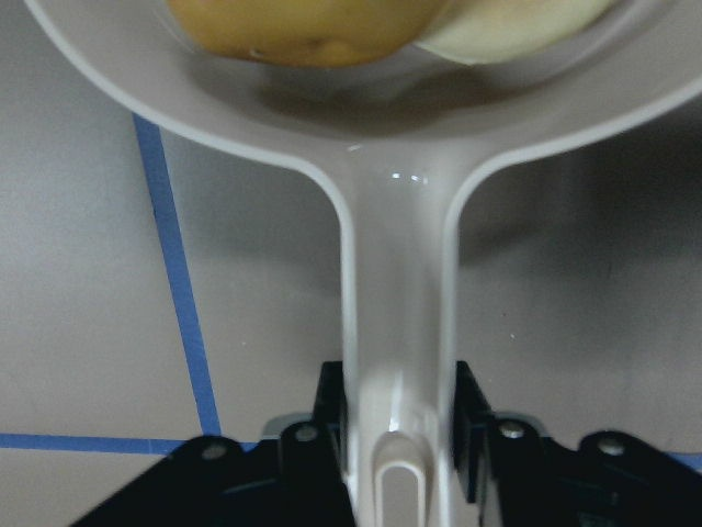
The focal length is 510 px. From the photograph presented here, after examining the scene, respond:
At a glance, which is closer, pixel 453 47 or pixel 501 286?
pixel 453 47

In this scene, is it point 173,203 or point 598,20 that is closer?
point 598,20

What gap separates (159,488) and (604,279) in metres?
0.17

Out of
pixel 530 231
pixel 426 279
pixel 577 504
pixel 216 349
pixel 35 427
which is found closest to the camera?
pixel 577 504

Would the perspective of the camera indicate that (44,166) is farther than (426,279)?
Yes

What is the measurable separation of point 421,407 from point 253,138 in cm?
9.1

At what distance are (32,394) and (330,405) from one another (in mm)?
199

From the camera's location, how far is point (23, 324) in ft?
0.77

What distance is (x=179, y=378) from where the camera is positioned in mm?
237

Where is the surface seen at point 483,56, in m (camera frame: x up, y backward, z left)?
(0.065, -0.163, -0.039)

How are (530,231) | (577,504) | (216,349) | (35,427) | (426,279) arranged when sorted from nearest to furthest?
(577,504) → (426,279) → (530,231) → (216,349) → (35,427)

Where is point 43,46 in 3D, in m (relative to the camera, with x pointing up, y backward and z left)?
(0.079, -0.188, 0.117)

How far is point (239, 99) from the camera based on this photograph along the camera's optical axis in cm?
16.4

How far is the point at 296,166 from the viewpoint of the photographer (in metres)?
0.14

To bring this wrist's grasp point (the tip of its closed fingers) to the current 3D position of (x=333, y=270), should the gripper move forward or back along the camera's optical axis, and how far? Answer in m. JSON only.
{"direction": "forward", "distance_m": 0.050}

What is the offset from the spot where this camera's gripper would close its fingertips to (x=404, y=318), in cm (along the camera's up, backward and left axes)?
(2.2, 0.8, -0.2)

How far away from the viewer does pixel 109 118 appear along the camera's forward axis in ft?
0.64

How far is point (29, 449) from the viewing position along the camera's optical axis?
0.863 feet

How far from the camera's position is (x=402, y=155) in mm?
148

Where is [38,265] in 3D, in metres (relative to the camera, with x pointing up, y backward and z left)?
(-0.001, -0.222, 0.139)

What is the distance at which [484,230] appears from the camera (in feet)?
0.65

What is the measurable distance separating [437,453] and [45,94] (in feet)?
0.62

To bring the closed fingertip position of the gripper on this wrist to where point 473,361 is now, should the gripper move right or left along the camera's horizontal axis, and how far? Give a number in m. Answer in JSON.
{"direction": "right", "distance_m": 0.037}

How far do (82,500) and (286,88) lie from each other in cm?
24.5

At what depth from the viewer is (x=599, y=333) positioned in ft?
0.68

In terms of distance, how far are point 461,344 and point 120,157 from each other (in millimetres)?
157

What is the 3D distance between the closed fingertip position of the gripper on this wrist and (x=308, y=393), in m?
0.08
